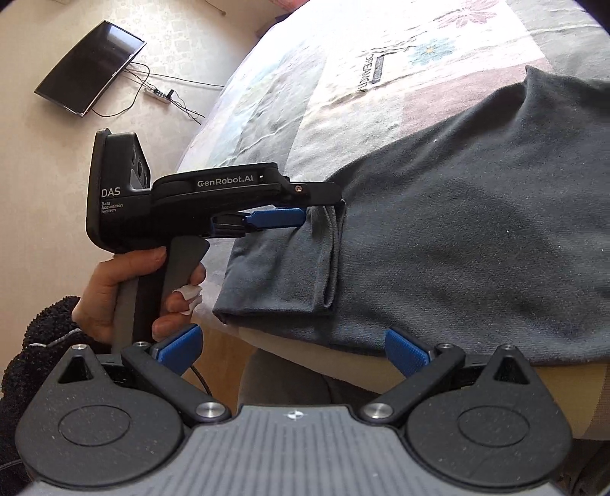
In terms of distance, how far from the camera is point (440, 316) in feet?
0.498

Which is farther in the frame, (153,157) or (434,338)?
(153,157)

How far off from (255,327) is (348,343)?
12.2cm

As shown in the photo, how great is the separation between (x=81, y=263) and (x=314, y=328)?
162.0 cm

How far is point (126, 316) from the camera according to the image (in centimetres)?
19.1

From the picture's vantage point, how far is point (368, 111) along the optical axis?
28.8cm

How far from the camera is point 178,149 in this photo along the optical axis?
1654 mm

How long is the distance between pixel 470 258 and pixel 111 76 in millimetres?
1999

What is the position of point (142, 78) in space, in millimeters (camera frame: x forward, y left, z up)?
(1423, 1045, 1256)

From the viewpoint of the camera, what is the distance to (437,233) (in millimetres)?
169

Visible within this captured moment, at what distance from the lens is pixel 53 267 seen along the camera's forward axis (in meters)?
1.161

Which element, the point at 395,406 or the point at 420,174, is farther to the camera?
the point at 420,174

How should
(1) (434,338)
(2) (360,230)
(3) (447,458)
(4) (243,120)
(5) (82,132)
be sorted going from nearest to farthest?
(3) (447,458) → (1) (434,338) → (2) (360,230) → (4) (243,120) → (5) (82,132)

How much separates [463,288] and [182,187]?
18.6 cm

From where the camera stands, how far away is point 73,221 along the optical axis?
1239 millimetres

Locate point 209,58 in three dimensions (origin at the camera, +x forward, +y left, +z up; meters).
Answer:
(1.742, 0.677, 1.610)

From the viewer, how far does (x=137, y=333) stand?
191 mm

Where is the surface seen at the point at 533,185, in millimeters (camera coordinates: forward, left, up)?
(124, -146, 47)

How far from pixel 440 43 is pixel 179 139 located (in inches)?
70.51

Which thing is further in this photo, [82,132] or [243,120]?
[82,132]

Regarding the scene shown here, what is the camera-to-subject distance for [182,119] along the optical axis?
1.652m

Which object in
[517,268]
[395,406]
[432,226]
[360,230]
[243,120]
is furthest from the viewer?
[243,120]

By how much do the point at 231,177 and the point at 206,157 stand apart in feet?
2.193
